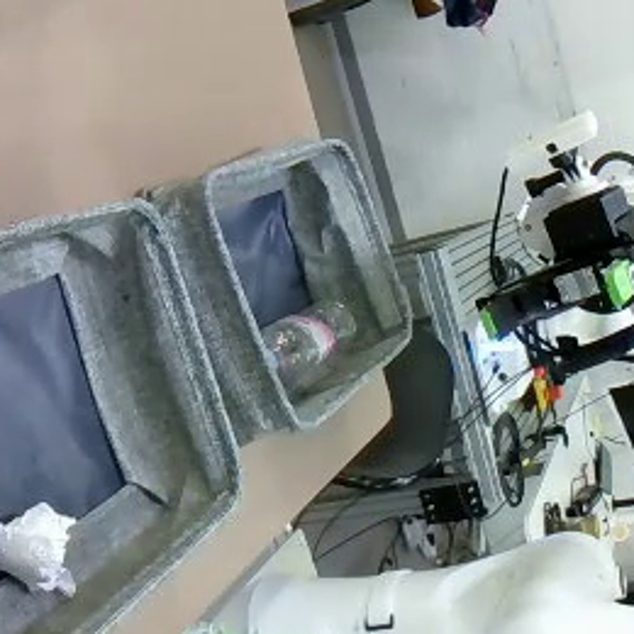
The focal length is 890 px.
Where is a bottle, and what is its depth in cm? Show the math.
Location: (303, 342)
Edges: (299, 313), (326, 367)
Apparent span = √((326 − 299)² + (367 − 313)²) = 60 px
Physical span ≈ 5.6 cm
Depth = focal length × physical span ÷ apparent span = 890 × 5.6 ÷ 60 = 83.1 cm
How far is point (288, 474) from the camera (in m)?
0.836
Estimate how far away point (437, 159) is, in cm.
352.1
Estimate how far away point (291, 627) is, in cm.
94.8
